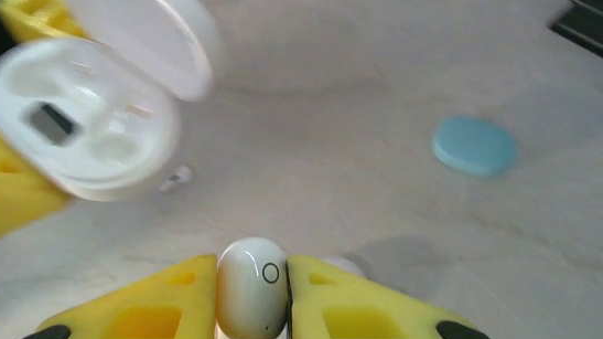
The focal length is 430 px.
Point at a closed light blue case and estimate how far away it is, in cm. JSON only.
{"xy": [473, 145], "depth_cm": 34.0}
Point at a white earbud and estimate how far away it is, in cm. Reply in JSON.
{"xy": [252, 288], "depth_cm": 8.3}
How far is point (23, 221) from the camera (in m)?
0.133
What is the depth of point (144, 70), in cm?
13.5
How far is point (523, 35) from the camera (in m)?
0.410
